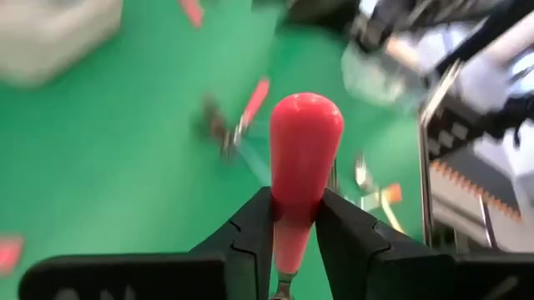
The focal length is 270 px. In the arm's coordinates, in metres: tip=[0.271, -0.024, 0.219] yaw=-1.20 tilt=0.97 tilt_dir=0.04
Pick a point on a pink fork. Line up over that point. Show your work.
Pink fork: at (300, 158)
Spot straight below the gripper: (190, 270)
Offset right in the picture ≈ -0.017 m, after correcting for the viewing angle (in raw pixels, the point is right of the landing spot)
Offset up in the picture ≈ -0.001 m
Picture right, in the arm's axes = (cos(yaw), sin(yaw)) = (cos(-1.20), sin(-1.20)) = (0.362, -0.932)
Picture up, in the arm's axes = (-sin(yaw), cos(yaw)) = (0.932, 0.362)
Move = offset right · picture right + offset up · picture up = -0.017 · (0.362, -0.932) + (-0.001) · (0.932, 0.362) = (-0.007, 0.015) m
Target = tip + move = (0.271, -0.024) + (-0.007, 0.015) = (0.264, -0.009) m
Distance to move = √((-0.007)² + 0.015²) = 0.017 m
Lined up before the move (within 0.02 m)? 0.017 < 0.02, so yes
